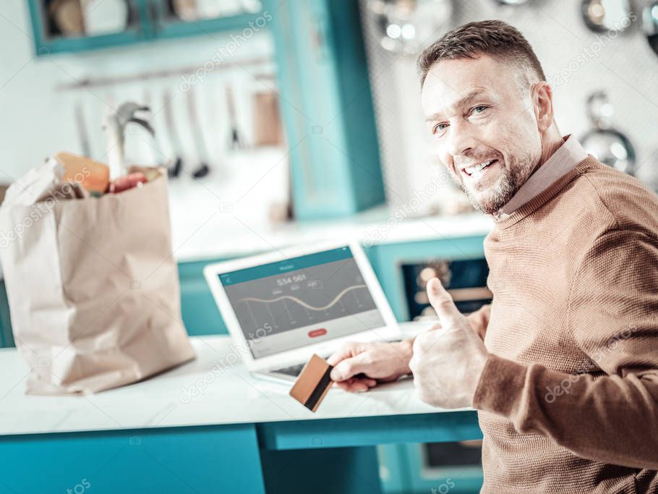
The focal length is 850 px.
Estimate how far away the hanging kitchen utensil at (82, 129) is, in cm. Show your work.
Edges: (77, 102), (87, 157)
Actual size: about 25.5 cm
Size in the image = sqrt((87 - 77)^2 + (157 - 102)^2) = 56 px
Distance = focal length * actual size / size in the image = 850 * 25.5 / 56 = 387.1 cm
